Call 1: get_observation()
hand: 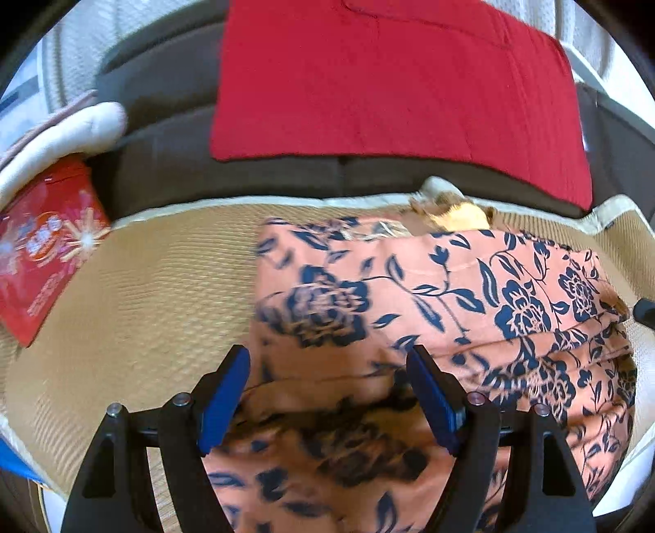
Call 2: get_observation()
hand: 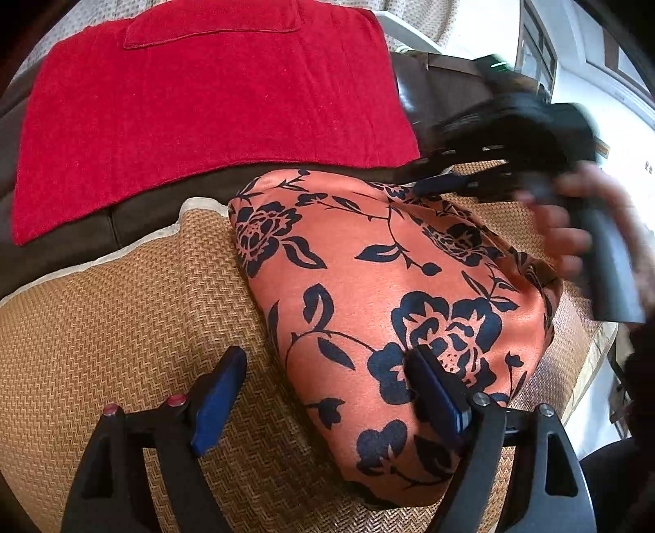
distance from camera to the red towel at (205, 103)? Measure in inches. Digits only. 12.6
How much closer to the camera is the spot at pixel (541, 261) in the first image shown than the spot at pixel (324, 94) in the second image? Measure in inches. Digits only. 7.5
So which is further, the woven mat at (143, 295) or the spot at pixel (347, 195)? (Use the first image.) spot at pixel (347, 195)
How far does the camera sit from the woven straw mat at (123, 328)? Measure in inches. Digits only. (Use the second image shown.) 6.5
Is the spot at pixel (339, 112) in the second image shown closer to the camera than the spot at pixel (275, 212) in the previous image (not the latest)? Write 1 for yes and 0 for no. 0
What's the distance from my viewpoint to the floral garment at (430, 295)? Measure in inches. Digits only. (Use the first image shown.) 8.5
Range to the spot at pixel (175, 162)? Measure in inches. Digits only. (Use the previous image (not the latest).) 14.5
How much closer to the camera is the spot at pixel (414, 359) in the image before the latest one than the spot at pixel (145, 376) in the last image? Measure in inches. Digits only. 1.7
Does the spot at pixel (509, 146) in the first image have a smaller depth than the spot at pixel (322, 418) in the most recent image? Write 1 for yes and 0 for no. 0
